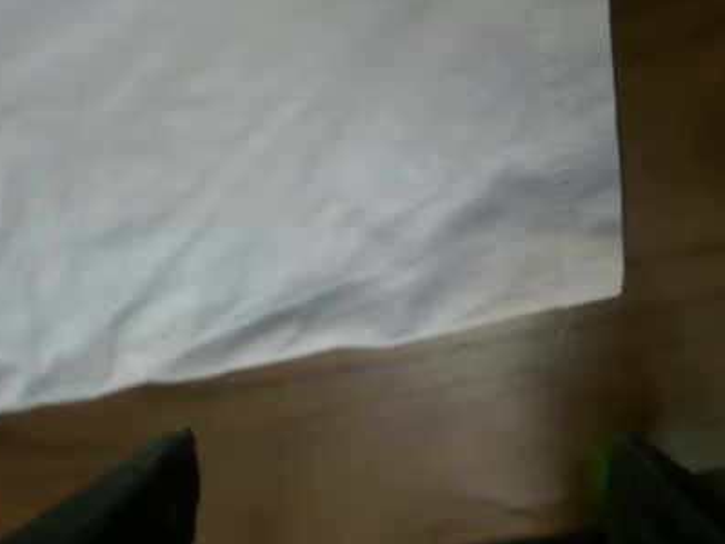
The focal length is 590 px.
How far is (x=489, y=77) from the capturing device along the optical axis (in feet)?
0.555

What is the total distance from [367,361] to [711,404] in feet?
0.450

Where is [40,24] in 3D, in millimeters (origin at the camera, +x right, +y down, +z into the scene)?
(-95, -73, 179)

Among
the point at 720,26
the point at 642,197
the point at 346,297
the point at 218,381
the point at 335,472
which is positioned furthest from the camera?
the point at 335,472

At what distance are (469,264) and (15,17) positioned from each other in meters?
0.158

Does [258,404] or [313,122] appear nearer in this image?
[313,122]

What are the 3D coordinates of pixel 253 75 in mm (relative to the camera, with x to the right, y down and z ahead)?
(-32, -59, 178)

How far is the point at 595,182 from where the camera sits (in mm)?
181

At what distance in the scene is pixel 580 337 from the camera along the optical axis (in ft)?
0.706

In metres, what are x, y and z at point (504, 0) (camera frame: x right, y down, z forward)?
(0.039, -0.074, 0.158)

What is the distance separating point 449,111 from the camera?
176 mm

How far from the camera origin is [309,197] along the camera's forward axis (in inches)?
7.78

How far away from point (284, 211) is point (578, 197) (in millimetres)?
97

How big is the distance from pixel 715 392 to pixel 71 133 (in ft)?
0.823

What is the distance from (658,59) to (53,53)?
179 mm

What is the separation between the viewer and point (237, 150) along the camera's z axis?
19.2cm

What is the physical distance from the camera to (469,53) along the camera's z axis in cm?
16.6

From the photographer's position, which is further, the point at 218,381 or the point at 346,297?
the point at 218,381

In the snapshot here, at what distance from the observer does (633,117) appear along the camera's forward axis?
170mm

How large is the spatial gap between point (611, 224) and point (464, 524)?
0.562ft

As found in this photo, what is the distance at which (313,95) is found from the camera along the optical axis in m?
0.179

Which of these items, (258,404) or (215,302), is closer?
(215,302)

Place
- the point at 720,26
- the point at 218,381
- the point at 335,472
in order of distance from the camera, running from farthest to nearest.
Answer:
the point at 335,472, the point at 218,381, the point at 720,26
